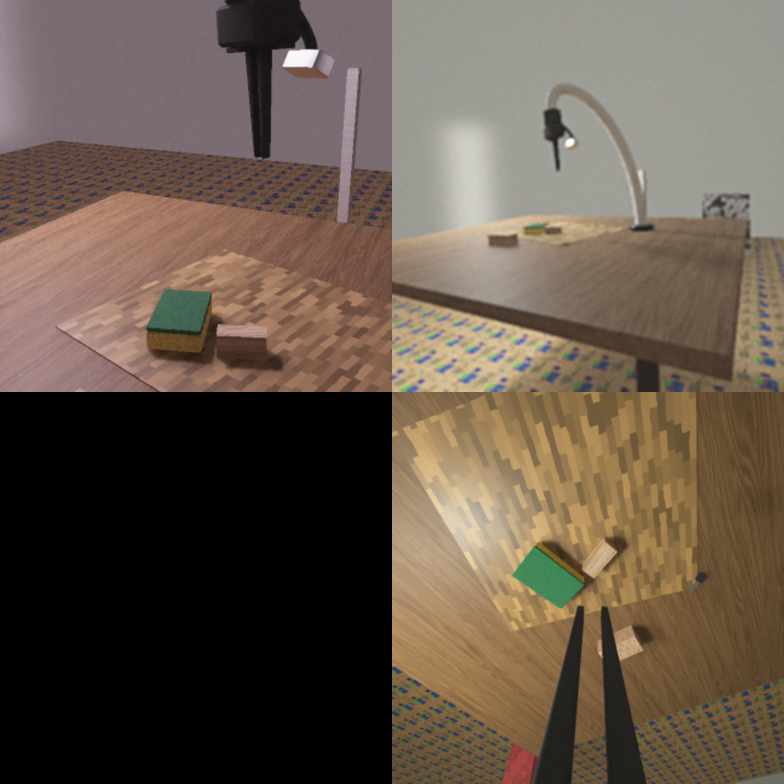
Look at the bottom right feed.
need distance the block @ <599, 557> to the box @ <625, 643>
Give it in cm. ~18.5 cm
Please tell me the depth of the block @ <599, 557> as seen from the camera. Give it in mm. Its depth is about 299 mm.
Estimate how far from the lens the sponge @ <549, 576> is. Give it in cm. It's 31.1 cm away.
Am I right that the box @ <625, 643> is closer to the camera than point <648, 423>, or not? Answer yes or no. No
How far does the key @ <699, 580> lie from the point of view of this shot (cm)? 35.1 cm, roughly.
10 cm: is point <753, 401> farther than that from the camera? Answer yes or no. Yes
